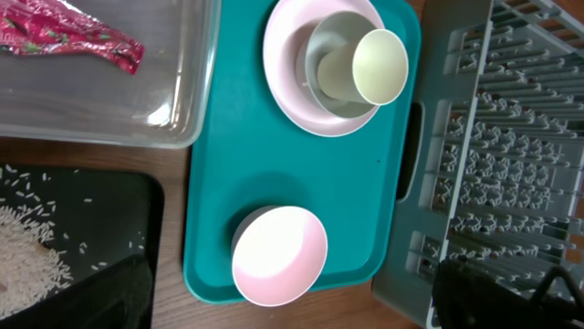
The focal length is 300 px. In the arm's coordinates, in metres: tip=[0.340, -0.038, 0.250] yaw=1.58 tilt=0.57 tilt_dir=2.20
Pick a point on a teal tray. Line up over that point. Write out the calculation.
Teal tray: at (262, 164)
Where the gripper would land: (183, 165)
Offset right in the picture ≈ 0.092 m
Offset up in the picture ≈ -0.004 m
Picture right, in the arm's axes = (cos(yaw), sin(yaw)) = (cos(1.58), sin(1.58)) = (-0.009, 1.000)
Picture up, in the arm's axes = (-sin(yaw), cos(yaw)) = (-1.000, -0.009)
Move = offset right · picture right + offset up · picture up = 0.092 · (-0.009, 1.000) + (-0.004) · (-1.000, -0.009) = (0.003, 0.092) m
Target = tip + move = (0.340, -0.038) + (0.003, 0.092) = (0.343, 0.054) m
Length of the move = √(0.003² + 0.092²) = 0.092 m
Lined up already (within 0.02 m)? 0.092 ≥ 0.02, so no
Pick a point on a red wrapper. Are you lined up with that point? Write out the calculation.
Red wrapper: at (46, 27)
Where the gripper would land: (183, 165)
Offset right in the picture ≈ -0.102 m
Offset up in the picture ≈ 0.119 m
Picture right, in the arm's axes = (cos(yaw), sin(yaw)) = (cos(1.58), sin(1.58)) = (-0.009, 1.000)
Picture up, in the arm's axes = (-sin(yaw), cos(yaw)) = (-1.000, -0.009)
Move = offset right · picture right + offset up · picture up = -0.102 · (-0.009, 1.000) + 0.119 · (-1.000, -0.009) = (-0.118, -0.103) m
Target = tip + move = (0.340, -0.038) + (-0.118, -0.103) = (0.222, -0.141) m
Length of the move = √((-0.118)² + (-0.103)²) = 0.157 m
Lined up (within 0.02 m)? 0.157 ≥ 0.02, so no
